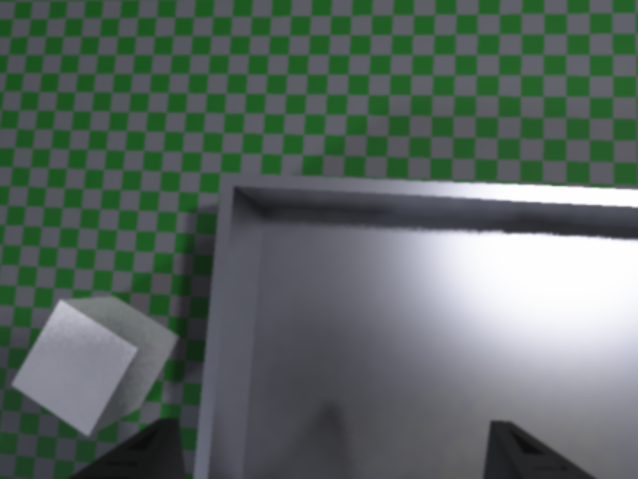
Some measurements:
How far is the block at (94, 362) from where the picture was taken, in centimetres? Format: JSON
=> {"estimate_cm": 17}
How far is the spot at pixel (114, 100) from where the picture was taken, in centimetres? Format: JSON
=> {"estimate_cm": 22}
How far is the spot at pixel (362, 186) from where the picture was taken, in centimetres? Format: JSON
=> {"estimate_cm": 15}
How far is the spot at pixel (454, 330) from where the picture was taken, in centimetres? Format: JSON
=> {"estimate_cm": 19}
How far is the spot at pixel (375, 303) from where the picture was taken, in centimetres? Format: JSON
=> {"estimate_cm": 19}
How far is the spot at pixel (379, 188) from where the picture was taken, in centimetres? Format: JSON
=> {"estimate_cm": 15}
